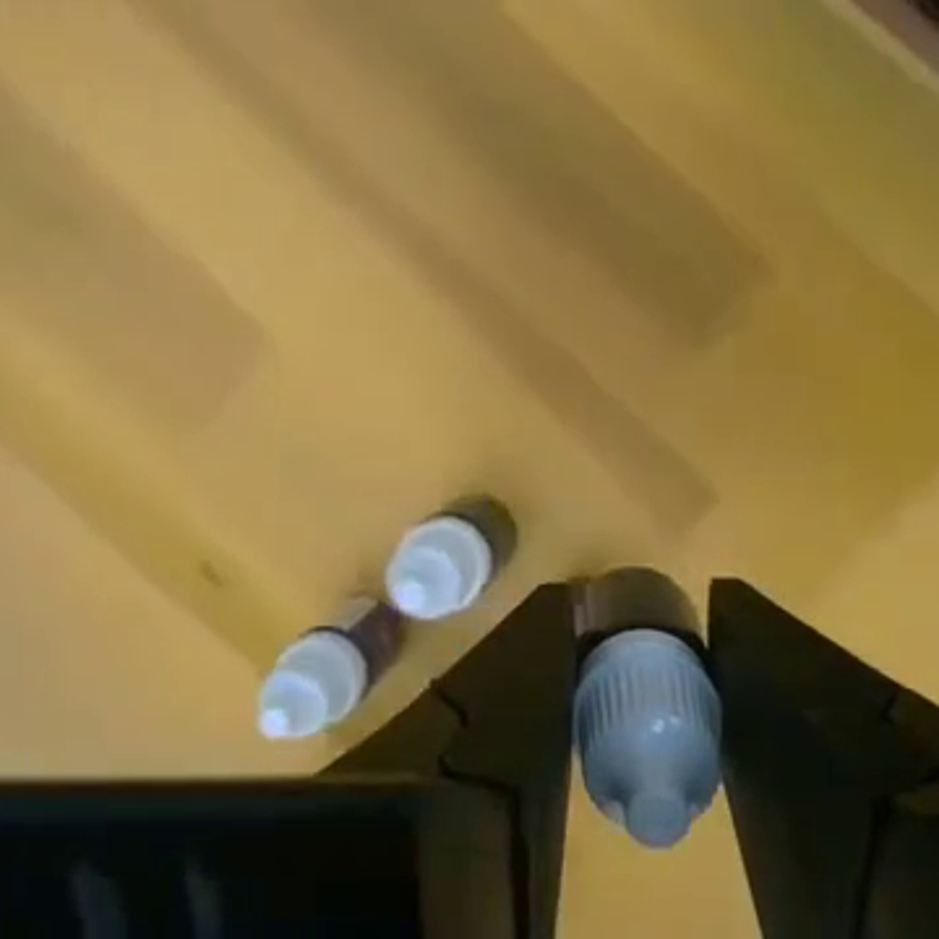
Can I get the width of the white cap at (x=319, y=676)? Around 0.6 inches.
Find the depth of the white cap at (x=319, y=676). Around 6.5 inches.
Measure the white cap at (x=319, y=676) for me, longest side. Around 0.9 inches.
